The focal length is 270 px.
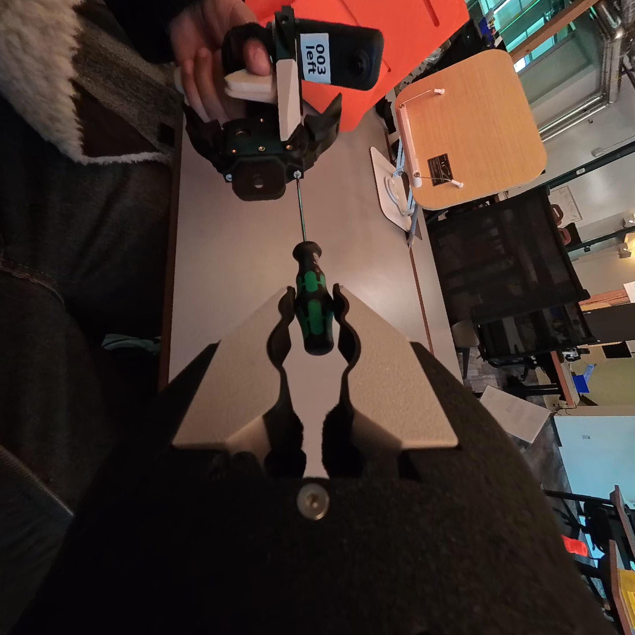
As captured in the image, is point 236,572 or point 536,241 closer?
point 236,572

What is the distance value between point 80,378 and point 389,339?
0.278 metres

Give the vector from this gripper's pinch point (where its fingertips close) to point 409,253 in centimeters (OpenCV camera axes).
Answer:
(25.3, -15.9, 57.7)

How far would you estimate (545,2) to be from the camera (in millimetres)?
4573

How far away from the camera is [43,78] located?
0.131m

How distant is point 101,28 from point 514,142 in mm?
1495

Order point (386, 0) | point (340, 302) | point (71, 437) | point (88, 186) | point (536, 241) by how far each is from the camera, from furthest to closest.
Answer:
point (536, 241) > point (386, 0) > point (88, 186) > point (71, 437) > point (340, 302)

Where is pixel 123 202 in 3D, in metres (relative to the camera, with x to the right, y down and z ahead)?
(-0.204, -0.121, 0.281)

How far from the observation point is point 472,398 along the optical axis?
0.074 meters

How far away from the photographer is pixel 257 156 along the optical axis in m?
0.197

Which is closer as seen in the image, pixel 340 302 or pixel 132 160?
pixel 340 302

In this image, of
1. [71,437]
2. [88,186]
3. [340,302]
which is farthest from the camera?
[88,186]

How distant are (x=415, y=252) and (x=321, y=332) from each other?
71.9cm

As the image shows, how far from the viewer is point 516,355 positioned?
198.3 centimetres

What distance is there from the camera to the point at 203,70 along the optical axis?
0.753ft

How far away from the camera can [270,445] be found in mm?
73

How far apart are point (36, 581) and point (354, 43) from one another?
0.495 meters

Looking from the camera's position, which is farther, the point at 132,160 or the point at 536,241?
the point at 536,241

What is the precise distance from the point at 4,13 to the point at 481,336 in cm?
254.4

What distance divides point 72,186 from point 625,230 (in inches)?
170.75

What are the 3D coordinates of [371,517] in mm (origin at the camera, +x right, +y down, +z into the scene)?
(10, 36, 47)

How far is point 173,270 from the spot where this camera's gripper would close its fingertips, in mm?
190

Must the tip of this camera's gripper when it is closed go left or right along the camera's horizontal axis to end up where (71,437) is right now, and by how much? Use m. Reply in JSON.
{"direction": "left", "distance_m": 0.199}

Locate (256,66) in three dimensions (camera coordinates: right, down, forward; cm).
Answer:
(-4.6, -18.9, 20.0)

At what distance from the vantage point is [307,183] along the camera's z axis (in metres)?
0.475

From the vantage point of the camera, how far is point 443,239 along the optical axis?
3.710 feet

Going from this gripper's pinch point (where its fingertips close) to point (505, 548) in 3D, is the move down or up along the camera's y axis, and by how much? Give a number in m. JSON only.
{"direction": "down", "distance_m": 0.053}
